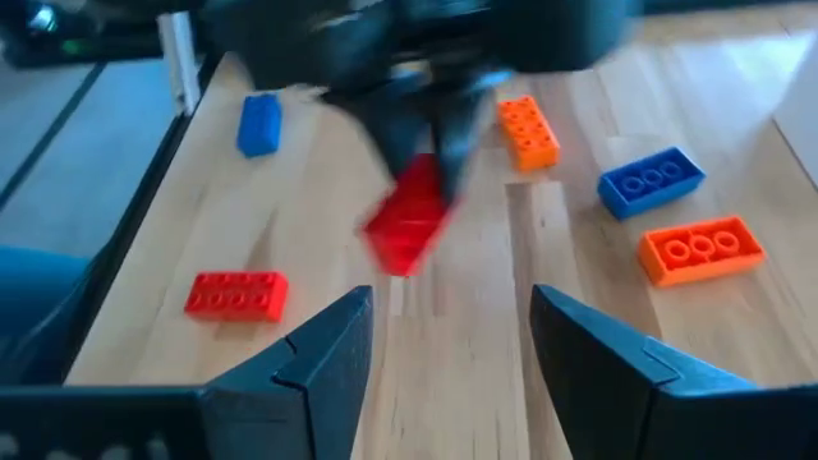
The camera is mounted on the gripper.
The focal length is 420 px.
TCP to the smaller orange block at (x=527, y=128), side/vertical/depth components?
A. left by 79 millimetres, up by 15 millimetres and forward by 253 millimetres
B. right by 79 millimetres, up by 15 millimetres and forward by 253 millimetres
B
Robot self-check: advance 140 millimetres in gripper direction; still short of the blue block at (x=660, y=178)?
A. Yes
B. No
A
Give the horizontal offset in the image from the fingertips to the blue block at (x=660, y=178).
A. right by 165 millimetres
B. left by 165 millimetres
A
